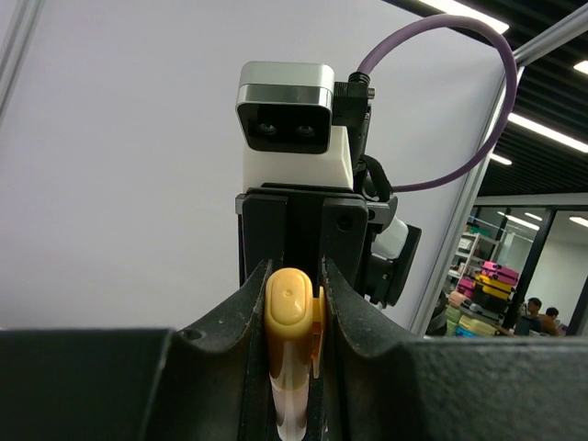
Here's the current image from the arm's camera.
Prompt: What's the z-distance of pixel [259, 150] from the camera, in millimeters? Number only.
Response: 188

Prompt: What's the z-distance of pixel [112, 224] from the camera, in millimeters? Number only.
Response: 776

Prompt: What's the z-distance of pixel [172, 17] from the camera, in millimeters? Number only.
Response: 763

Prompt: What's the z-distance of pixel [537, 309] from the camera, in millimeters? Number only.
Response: 4284

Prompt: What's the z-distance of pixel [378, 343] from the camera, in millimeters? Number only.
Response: 69

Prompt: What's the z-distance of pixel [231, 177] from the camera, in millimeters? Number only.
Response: 790

